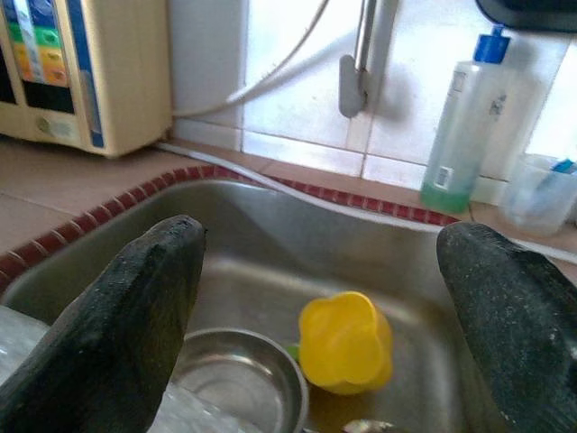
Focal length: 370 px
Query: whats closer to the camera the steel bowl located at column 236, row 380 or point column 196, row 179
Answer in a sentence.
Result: In this photo, of the steel bowl located at column 236, row 380 and point column 196, row 179, the one closer to the camera is the steel bowl located at column 236, row 380.
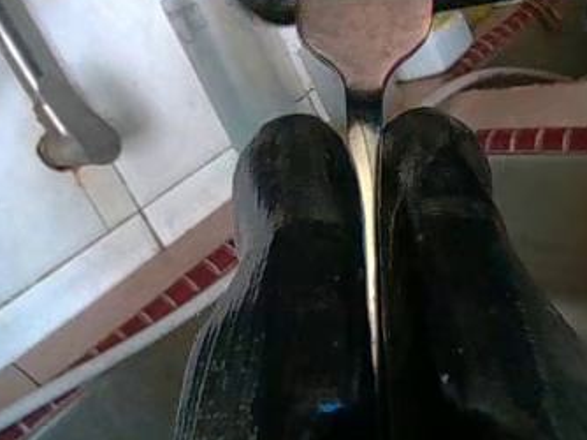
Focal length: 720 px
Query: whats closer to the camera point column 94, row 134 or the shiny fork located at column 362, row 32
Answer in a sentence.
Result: In this photo, of point column 94, row 134 and the shiny fork located at column 362, row 32, the one closer to the camera is the shiny fork located at column 362, row 32.
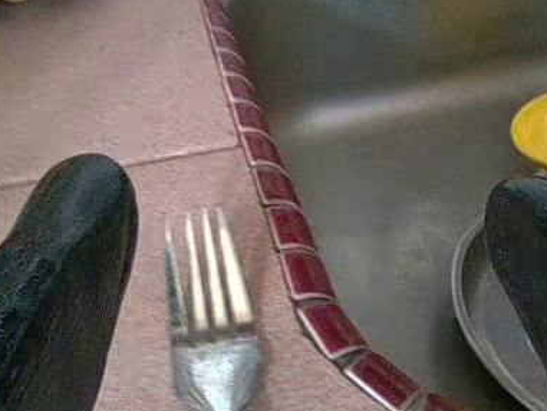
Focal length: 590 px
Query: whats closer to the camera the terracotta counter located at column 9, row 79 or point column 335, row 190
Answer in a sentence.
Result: In this photo, of the terracotta counter located at column 9, row 79 and point column 335, row 190, the one closer to the camera is the terracotta counter located at column 9, row 79.
